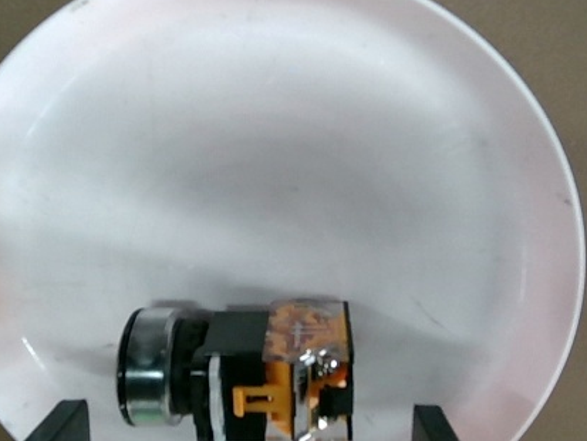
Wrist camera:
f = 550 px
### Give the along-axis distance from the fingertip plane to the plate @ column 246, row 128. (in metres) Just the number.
0.007

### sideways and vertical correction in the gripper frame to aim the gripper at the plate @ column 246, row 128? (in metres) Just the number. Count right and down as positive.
-0.002, -0.085

